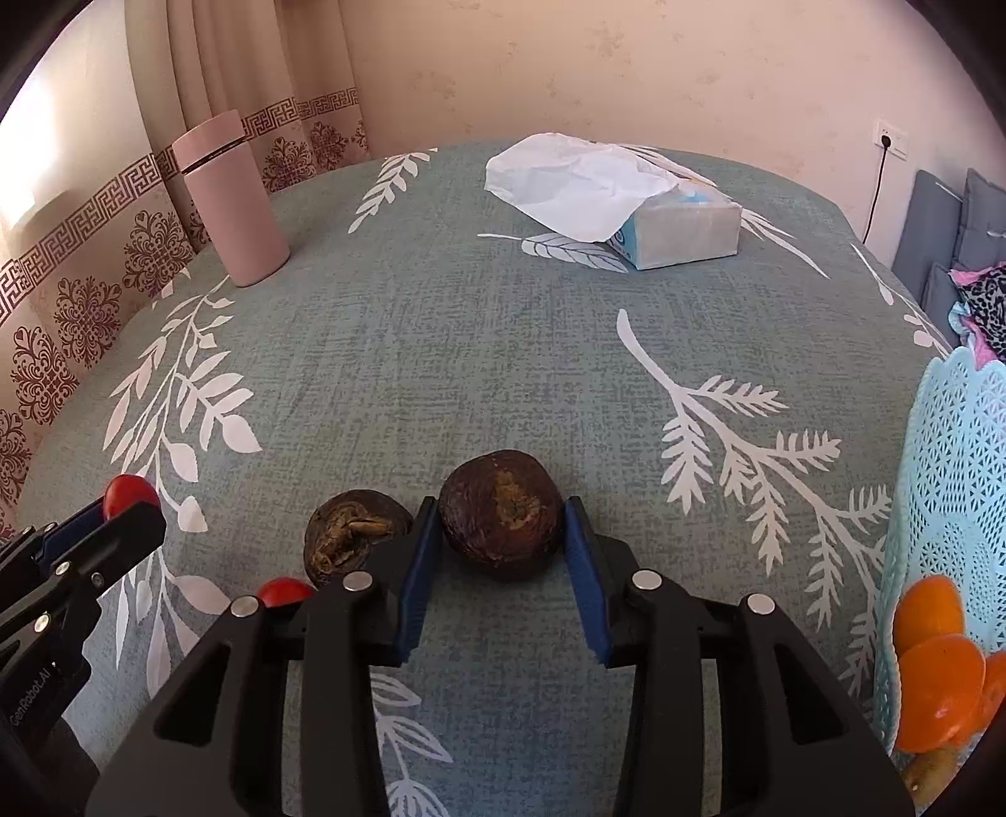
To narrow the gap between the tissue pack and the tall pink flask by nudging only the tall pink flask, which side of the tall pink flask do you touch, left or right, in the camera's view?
left
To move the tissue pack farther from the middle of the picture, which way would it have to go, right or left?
right
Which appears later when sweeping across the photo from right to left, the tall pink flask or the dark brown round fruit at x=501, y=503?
the tall pink flask
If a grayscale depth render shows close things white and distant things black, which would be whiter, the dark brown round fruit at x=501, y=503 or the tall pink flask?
the dark brown round fruit
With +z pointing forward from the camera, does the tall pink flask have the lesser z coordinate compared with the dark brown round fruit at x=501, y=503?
no
